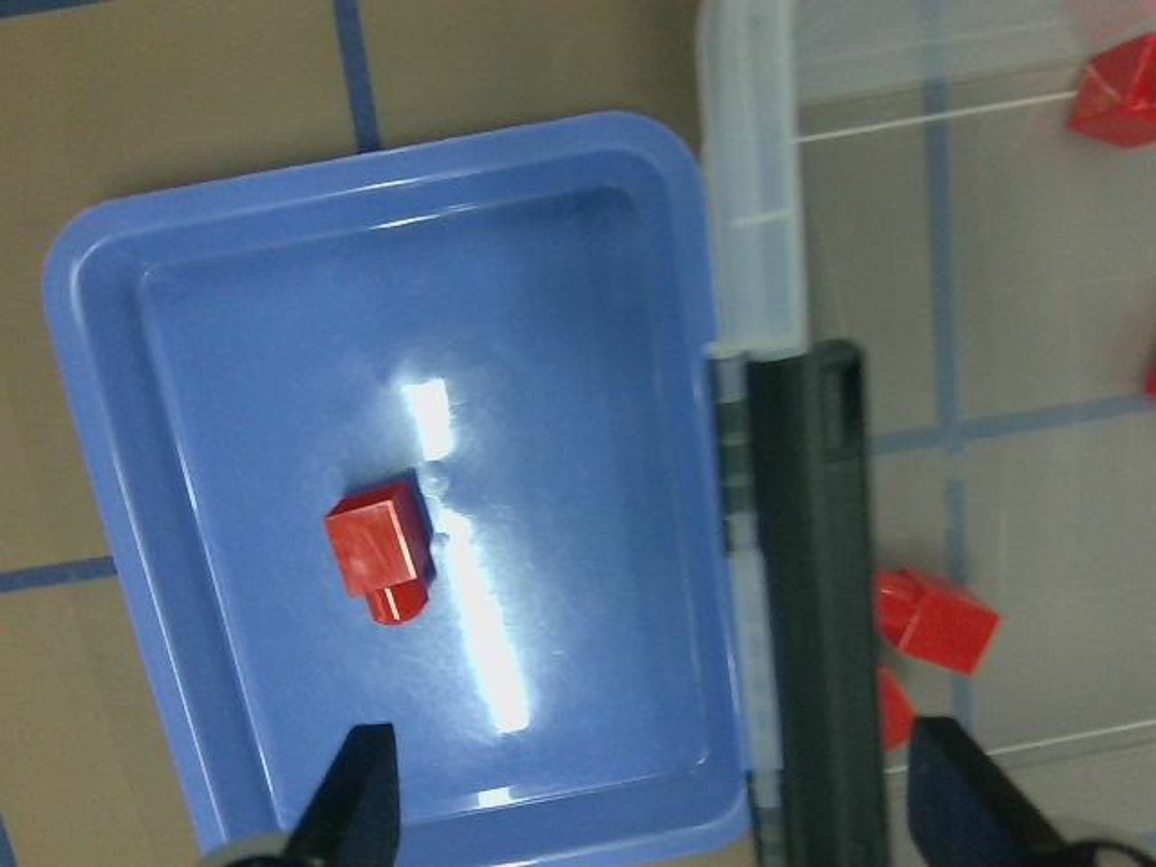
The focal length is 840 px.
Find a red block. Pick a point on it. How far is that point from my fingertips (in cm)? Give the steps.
Where the fingertips would meet: pixel (647, 736), depth ≈ 16.0 cm
Red block: pixel (374, 528), depth ≈ 34.5 cm
Ahead = object depth - fingertip depth = 34.5 - 16.0 = 18.5 cm
Right of the fingertips ≈ -9.9 cm
Down from the fingertips ≈ -1.9 cm
Distance = sqrt(ahead^2 + right^2 + down^2) = sqrt(18.5^2 + (-9.9)^2 + (-1.9)^2) = 21.1 cm
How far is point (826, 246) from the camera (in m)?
0.38
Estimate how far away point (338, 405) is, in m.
0.38
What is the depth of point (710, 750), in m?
0.41
